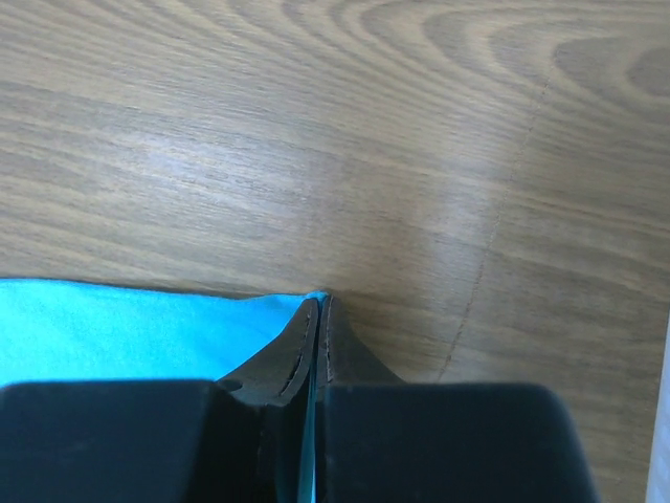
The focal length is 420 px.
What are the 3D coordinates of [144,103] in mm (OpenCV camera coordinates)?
(-70, -55, 149)

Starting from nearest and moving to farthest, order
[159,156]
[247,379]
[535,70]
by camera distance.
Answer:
[247,379] → [535,70] → [159,156]

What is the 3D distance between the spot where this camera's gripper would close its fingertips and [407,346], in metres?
0.034

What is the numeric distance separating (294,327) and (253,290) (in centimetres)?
4.8

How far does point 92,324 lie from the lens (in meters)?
0.163

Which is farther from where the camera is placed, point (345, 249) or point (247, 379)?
point (345, 249)

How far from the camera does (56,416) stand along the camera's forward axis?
0.106 ft

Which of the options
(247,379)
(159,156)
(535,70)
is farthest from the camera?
(159,156)

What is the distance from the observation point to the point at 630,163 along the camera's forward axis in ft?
0.432

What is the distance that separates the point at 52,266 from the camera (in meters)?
0.165

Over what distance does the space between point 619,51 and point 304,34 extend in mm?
100

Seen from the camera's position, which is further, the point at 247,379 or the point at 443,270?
the point at 443,270

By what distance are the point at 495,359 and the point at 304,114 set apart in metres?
0.110

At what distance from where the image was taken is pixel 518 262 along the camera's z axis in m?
0.141

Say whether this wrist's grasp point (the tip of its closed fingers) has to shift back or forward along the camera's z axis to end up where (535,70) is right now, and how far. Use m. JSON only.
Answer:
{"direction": "back", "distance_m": 0.018}

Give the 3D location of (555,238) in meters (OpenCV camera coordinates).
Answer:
(0.073, -0.005, 0.138)

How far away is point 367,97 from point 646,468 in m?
0.164

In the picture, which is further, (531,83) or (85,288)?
(85,288)

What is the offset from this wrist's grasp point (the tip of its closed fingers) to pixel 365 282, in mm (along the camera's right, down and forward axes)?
(16, -9, 0)

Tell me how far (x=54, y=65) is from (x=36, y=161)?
0.037 metres

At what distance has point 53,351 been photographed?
0.167 meters

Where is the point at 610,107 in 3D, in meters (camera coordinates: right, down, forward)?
(0.087, -0.047, 0.130)

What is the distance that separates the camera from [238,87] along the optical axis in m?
0.144

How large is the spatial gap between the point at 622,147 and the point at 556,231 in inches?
1.28

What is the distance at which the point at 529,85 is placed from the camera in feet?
0.432

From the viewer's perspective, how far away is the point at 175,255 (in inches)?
6.18

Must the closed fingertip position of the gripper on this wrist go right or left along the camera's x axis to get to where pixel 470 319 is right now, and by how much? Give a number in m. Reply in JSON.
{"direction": "right", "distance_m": 0.053}
